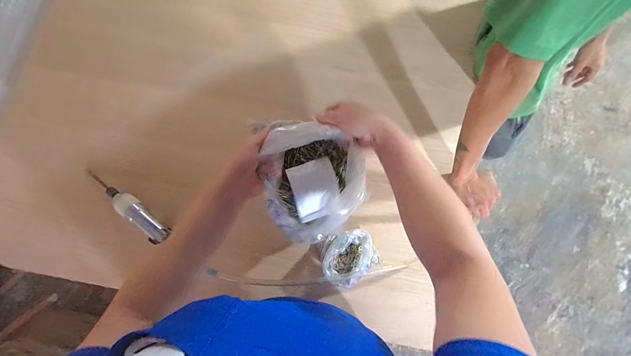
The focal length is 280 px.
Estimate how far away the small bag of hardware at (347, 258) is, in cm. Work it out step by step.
Edges: (323, 272), (376, 250)
Real size across the line of sight ≈ 11.5 cm
Apparent size = √((376 - 323)² + (272 - 250)²) = 57 px
Distance = focal length · real size / apparent size = 280 · 11.5 / 57 = 56.5 cm
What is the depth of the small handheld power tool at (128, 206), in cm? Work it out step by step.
Edges: (86, 168), (165, 239)
Real size across the line of sight ≈ 21.4 cm
Apparent size = √((165 - 86)² + (239 - 168)²) = 106 px
Distance = focal length · real size / apparent size = 280 · 21.4 / 106 = 56.5 cm
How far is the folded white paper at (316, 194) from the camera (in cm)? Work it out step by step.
Edges: (307, 162), (323, 216)
Real size across the line of sight ≈ 9.6 cm
Apparent size = √((323 - 307)² + (216 - 162)²) = 56 px
Distance = focal length · real size / apparent size = 280 · 9.6 / 56 = 48.0 cm
